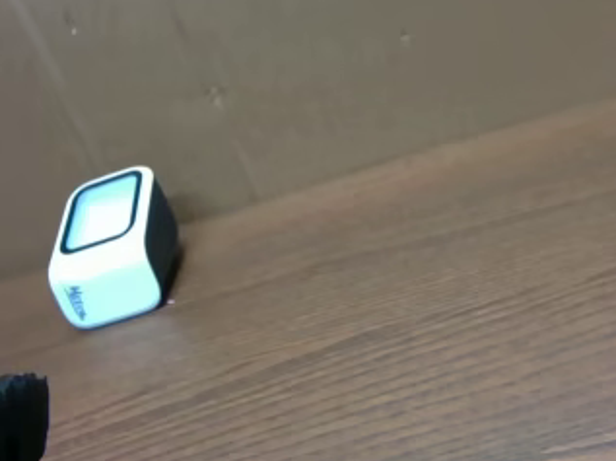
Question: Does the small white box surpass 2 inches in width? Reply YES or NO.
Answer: YES.

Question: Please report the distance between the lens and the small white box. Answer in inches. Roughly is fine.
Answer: 20 inches.

